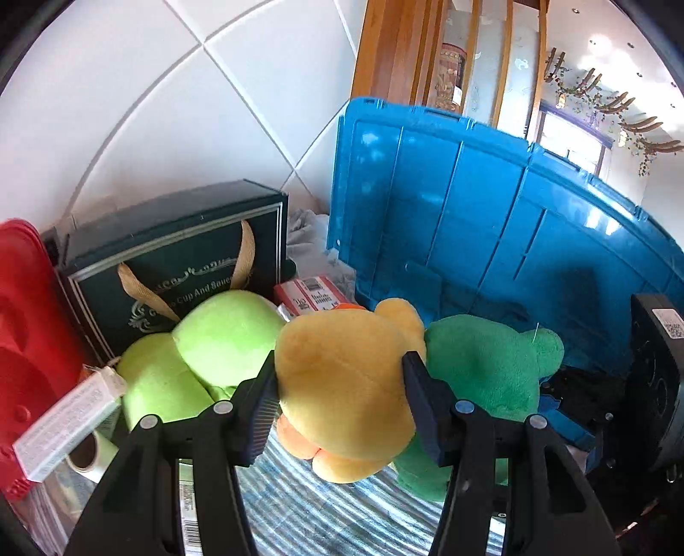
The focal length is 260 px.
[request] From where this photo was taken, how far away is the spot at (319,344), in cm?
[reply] approximately 11.6 cm
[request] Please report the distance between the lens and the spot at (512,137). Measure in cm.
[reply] approximately 15.8 cm
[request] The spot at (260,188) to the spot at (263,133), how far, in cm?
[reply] approximately 28.6 cm
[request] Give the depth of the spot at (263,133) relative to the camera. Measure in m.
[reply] approximately 0.491 m
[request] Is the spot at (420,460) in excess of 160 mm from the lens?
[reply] no
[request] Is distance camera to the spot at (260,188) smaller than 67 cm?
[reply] yes
